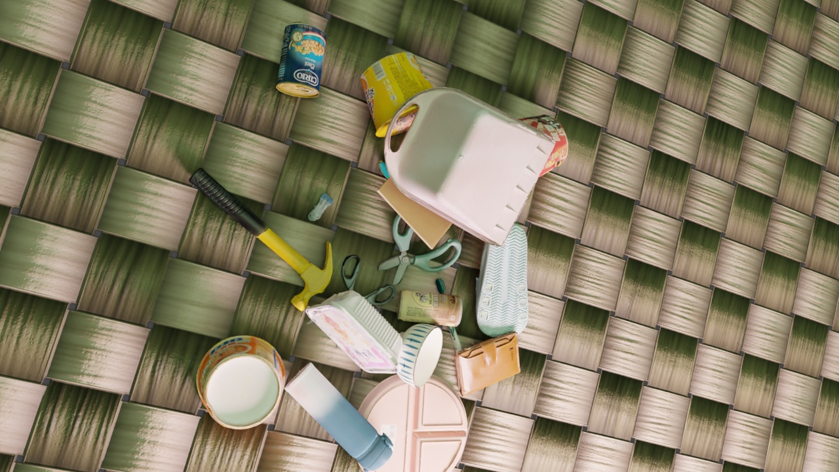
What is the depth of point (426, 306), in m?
1.10
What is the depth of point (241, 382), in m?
0.95
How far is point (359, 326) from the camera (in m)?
1.03
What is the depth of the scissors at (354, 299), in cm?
111.8
